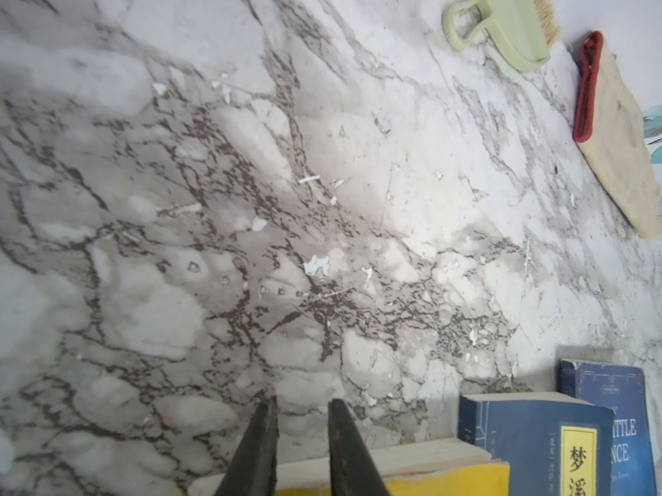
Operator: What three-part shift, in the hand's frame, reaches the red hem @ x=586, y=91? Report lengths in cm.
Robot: right: 29.4, up: 9.7, forward: 25.8
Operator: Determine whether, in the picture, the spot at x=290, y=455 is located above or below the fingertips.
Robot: below
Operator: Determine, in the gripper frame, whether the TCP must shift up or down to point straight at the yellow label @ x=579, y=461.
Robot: down
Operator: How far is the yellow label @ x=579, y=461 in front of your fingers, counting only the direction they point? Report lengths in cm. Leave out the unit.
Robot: 2.9
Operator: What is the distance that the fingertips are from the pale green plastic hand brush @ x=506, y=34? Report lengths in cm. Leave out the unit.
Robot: 27.3
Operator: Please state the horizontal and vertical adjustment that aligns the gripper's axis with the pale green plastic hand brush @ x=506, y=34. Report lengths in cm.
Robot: right: 15.3, up: 12.9
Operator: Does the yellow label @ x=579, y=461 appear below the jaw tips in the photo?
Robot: yes
